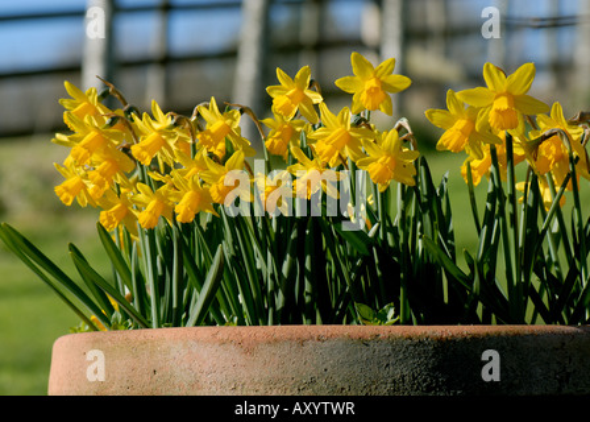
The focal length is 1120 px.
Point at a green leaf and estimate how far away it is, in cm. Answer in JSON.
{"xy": [106, 286], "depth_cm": 85.2}
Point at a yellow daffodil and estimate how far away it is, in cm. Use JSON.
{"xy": [505, 98], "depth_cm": 78.3}
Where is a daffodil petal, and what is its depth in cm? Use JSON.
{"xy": [477, 96], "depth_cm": 78.1}
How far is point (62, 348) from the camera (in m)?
0.850
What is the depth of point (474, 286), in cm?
80.7
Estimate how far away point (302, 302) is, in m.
0.828
